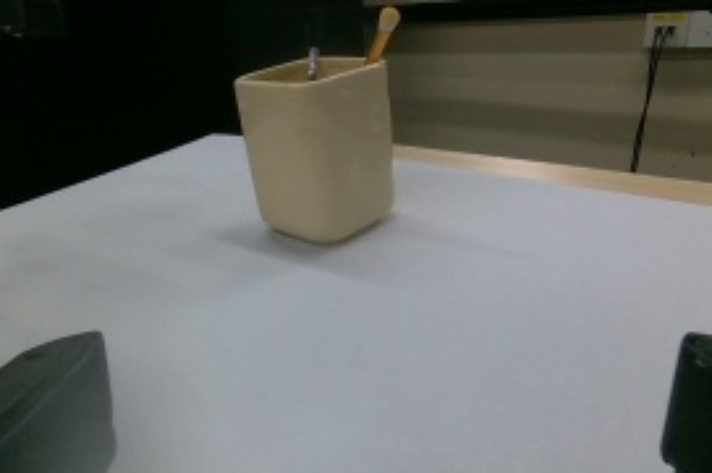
true width of the cup: 9.6 cm
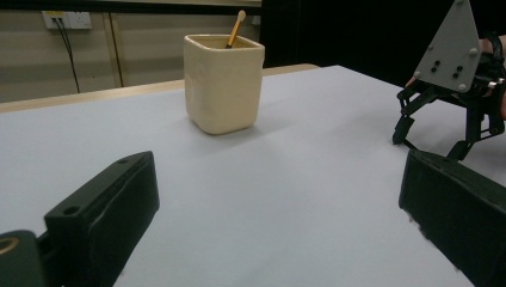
true width of the cream square cup: 9.5 cm
